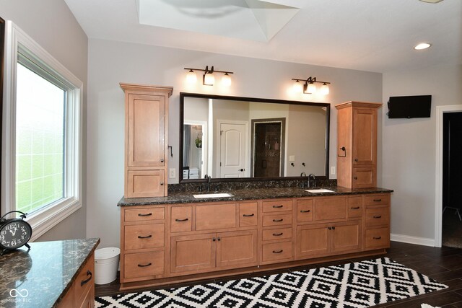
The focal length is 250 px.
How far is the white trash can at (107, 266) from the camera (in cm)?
252.7
